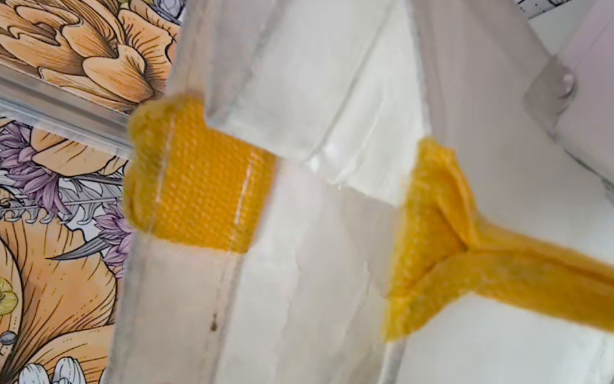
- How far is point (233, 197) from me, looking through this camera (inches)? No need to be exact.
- Close to 7 inches.
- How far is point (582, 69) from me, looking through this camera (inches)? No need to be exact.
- Close to 5 inches.
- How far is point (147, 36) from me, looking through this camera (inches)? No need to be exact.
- Close to 20 inches.
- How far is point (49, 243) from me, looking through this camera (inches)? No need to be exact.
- Close to 26 inches.
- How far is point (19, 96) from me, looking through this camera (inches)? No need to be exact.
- Close to 26 inches.
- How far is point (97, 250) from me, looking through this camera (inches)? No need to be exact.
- Close to 27 inches.
